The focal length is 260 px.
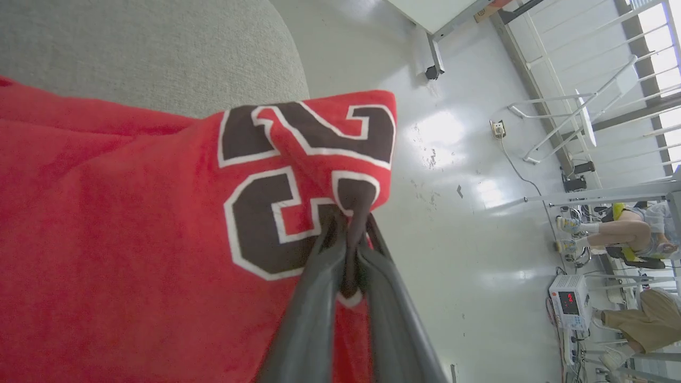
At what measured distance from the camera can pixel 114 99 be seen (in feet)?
0.47

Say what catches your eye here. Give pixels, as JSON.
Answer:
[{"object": "garment", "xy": [107, 223]}]

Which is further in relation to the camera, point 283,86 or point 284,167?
point 283,86

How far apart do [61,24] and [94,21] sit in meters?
0.02

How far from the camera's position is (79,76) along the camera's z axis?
0.13m

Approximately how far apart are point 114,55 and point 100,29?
18mm

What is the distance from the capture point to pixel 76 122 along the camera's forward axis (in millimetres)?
129

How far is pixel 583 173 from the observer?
288.6 cm

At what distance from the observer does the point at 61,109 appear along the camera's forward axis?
125 millimetres

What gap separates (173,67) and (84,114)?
0.209ft

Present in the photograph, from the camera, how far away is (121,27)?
0.514 ft

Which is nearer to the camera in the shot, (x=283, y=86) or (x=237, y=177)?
(x=237, y=177)

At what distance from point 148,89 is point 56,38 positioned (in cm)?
4.8

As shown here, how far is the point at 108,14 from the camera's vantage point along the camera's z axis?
153 mm

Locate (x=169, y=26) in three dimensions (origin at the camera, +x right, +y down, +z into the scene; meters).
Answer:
(-0.120, -0.115, 0.180)

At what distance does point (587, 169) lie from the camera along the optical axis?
288.6cm

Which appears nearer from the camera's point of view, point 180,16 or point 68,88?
point 68,88

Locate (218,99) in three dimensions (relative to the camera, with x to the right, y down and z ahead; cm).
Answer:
(-9.0, -6.7, 19.2)
